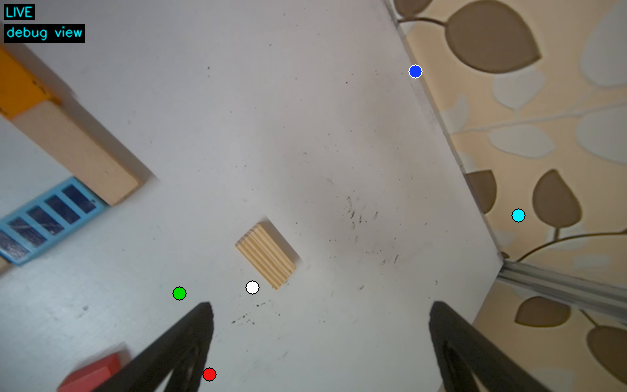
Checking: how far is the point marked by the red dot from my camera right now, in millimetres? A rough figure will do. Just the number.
219
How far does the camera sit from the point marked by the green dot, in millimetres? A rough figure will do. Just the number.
207
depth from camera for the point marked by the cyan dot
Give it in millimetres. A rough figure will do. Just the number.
428
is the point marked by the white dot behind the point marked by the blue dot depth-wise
nope
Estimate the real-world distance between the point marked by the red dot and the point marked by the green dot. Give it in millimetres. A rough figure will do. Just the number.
84
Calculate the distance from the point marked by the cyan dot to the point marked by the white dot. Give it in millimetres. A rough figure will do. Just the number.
504
